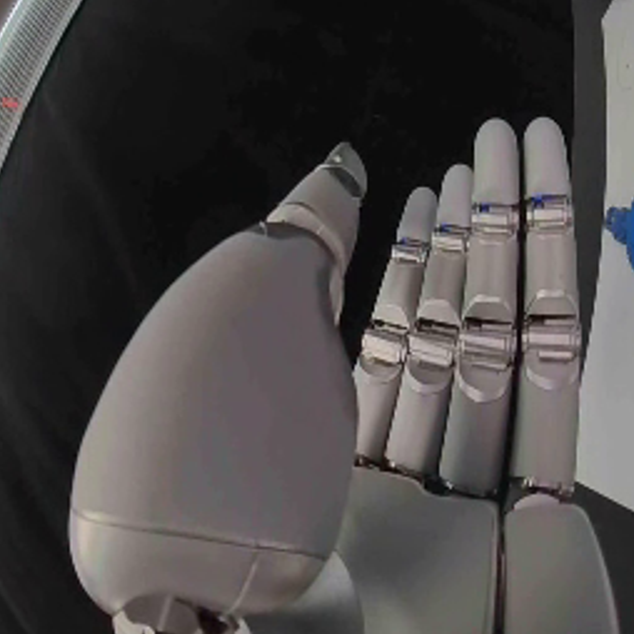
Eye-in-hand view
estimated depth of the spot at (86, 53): 30.8 inches
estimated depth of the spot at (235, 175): 24.9 inches
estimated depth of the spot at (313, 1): 26.3 inches
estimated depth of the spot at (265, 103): 25.4 inches
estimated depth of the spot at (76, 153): 28.4 inches
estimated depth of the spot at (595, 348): 8.2 inches
